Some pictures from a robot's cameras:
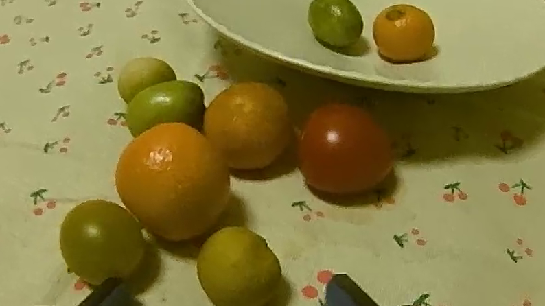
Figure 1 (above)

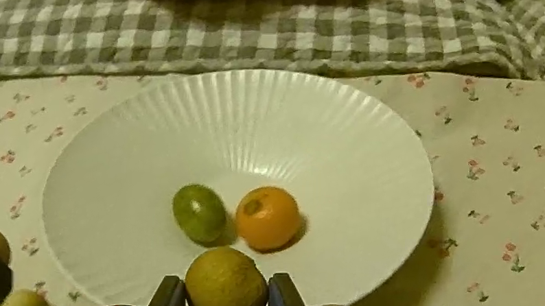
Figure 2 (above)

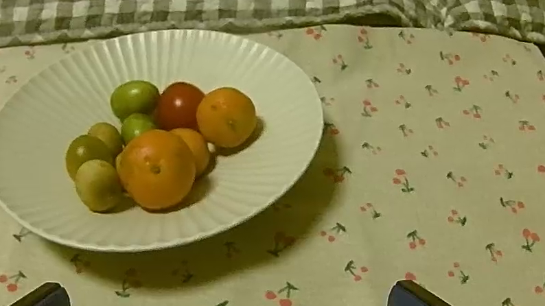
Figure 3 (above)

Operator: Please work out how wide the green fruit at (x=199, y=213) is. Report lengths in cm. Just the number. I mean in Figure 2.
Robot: 3.4
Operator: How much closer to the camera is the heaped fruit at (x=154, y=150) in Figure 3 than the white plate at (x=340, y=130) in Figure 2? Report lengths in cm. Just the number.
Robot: 4.6
